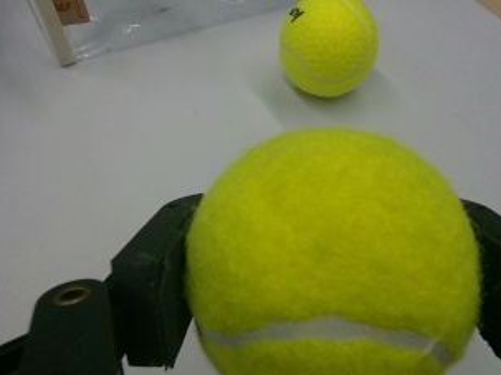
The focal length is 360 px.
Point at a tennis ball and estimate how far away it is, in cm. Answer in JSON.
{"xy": [333, 273], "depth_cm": 6.1}
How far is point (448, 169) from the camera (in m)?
0.24
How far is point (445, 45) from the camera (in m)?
0.31
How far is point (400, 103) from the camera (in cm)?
26.6
